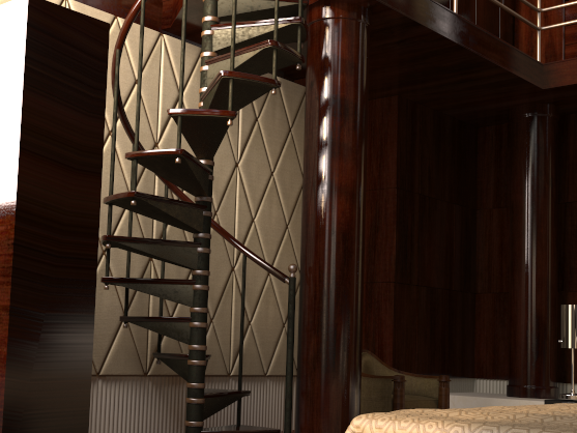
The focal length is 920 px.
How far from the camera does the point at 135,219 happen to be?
4557 mm

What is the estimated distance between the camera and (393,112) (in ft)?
19.8

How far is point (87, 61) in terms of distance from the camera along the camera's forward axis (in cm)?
287

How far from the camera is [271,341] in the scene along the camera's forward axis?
5278mm

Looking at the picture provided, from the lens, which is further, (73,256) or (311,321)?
(311,321)

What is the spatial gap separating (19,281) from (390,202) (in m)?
3.64

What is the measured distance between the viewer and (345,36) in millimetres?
4472

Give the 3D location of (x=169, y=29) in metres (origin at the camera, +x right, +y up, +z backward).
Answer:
(-0.63, 0.99, -4.92)

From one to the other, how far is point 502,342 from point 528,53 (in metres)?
2.11

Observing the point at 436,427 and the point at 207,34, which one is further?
the point at 207,34

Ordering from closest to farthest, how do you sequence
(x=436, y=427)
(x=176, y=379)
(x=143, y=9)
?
1. (x=436, y=427)
2. (x=143, y=9)
3. (x=176, y=379)

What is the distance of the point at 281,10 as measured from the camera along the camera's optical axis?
173 inches

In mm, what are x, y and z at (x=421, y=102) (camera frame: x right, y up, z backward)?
(880, 759, -6185)

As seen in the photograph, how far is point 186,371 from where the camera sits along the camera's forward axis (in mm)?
4076

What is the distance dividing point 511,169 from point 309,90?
2.23 metres

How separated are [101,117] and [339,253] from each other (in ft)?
5.64

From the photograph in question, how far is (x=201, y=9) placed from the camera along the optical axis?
15.2 ft

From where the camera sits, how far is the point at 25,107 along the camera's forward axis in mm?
2681

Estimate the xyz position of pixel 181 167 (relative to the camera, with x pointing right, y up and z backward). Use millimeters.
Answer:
(-451, 207, -3880)

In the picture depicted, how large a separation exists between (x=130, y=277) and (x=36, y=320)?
185cm

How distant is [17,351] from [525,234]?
4.18 meters

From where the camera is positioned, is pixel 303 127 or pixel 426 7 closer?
pixel 426 7

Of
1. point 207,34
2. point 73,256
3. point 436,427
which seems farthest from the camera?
point 207,34
